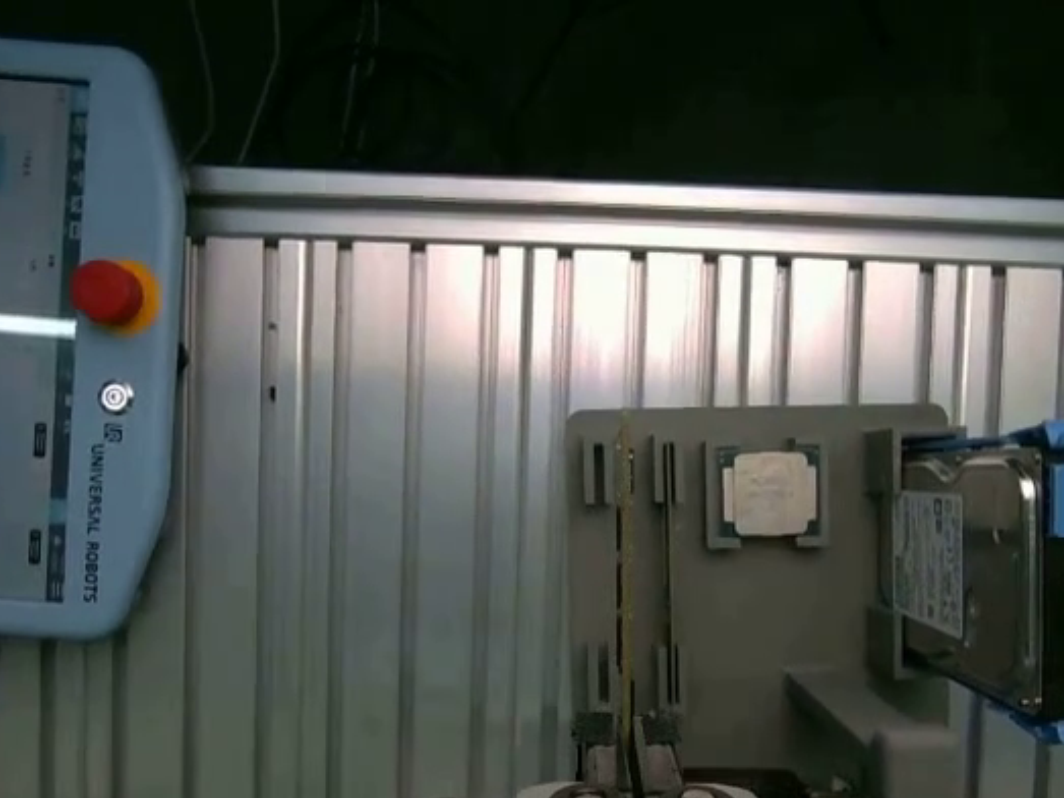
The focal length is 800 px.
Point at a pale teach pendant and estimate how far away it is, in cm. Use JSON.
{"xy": [39, 347], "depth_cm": 40.0}
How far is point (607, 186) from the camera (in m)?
0.43
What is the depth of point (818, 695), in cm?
39.1
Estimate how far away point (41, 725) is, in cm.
43.8
